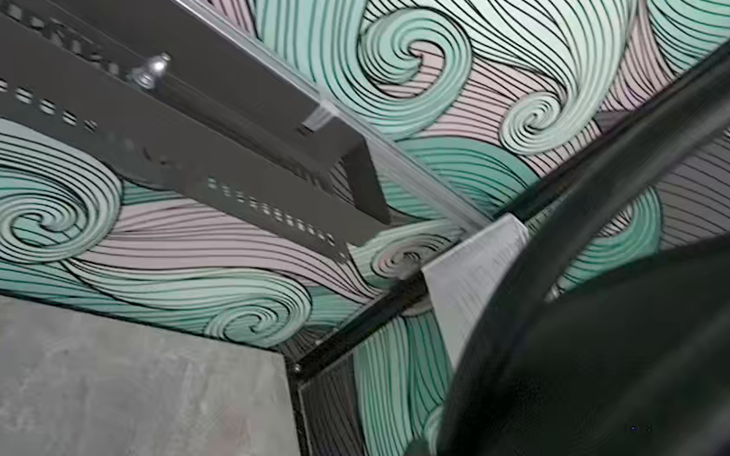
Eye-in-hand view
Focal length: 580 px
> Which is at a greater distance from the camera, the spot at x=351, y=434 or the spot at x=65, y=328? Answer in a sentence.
The spot at x=351, y=434, it's more distant.
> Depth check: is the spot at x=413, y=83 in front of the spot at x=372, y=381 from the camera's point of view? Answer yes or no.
yes
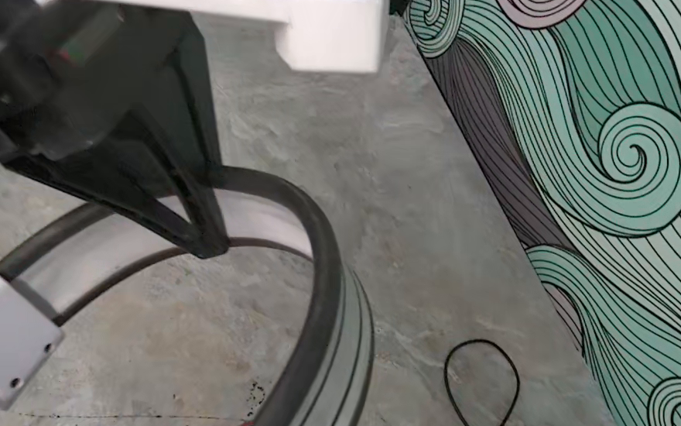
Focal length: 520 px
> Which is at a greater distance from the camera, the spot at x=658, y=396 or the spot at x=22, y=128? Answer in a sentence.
The spot at x=658, y=396, it's more distant.
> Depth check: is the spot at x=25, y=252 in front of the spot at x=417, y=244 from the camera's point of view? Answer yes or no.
yes
